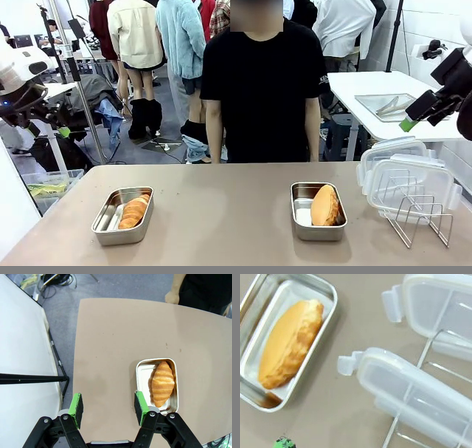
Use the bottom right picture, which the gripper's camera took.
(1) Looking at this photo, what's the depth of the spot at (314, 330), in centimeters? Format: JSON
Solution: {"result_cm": 42.7}
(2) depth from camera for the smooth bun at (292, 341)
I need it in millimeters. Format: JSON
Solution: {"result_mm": 413}
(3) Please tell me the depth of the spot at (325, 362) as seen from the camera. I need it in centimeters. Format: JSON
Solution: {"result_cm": 45.0}
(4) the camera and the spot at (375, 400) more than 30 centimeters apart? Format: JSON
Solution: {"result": true}
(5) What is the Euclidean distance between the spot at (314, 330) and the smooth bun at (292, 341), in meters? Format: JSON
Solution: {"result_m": 0.035}
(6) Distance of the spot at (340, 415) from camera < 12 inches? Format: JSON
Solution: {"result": false}
